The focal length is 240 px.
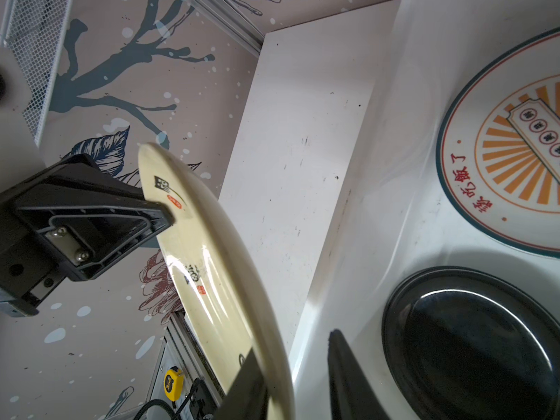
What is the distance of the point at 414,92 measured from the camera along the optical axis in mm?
189

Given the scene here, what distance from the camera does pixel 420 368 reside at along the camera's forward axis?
0.238m

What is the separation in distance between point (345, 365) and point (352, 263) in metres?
0.137

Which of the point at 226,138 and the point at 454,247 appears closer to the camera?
the point at 454,247

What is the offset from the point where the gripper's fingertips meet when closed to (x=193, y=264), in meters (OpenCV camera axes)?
(-0.067, -0.013, 0.077)

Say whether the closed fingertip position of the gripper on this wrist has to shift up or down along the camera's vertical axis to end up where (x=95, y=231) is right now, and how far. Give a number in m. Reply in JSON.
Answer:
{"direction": "up", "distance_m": 0.035}

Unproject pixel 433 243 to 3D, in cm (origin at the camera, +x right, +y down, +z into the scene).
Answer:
(17.6, 3.6, 25.5)

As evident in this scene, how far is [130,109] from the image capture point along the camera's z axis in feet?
1.676

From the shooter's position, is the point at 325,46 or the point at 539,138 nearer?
the point at 539,138

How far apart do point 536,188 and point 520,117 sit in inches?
2.48

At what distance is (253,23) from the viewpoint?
55.7 cm

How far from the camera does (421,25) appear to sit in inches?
6.62

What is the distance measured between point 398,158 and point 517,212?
0.369 feet

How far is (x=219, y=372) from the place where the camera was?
0.169 metres

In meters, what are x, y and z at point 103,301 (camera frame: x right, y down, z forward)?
(-0.411, 0.202, 0.594)

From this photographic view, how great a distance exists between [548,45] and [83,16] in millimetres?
644

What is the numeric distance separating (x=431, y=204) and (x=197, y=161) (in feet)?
1.782

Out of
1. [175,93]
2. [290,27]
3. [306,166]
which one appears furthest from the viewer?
[175,93]

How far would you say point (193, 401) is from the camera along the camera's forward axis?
53.8 centimetres

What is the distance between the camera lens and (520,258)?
20.2 centimetres

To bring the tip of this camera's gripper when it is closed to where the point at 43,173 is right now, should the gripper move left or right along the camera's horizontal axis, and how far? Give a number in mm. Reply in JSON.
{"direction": "left", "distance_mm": 172}

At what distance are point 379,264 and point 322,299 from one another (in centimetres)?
8.9

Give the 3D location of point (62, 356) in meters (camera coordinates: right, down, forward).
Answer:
(-0.483, 0.306, 0.577)

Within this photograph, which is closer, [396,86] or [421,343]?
[396,86]

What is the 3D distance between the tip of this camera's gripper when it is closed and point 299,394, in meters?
0.142

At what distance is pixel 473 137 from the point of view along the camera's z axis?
21.9 cm

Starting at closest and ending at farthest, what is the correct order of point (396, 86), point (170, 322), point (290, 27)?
point (396, 86)
point (290, 27)
point (170, 322)
